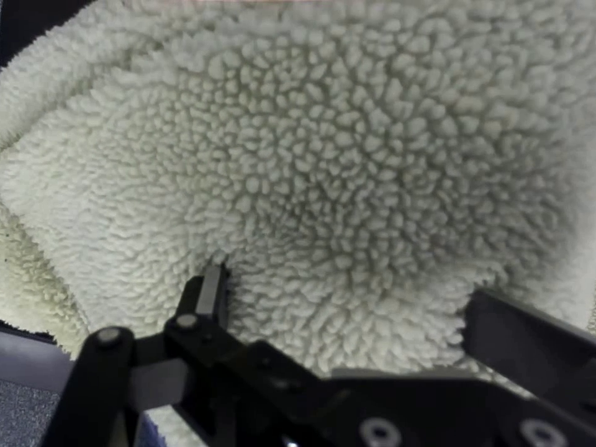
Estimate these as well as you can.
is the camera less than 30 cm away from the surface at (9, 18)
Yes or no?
No.
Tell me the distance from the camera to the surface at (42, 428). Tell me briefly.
Approximately 142.0 cm.
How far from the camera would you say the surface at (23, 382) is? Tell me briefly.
About 51.9 cm.
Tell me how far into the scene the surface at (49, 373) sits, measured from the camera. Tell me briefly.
51.4 cm, roughly.
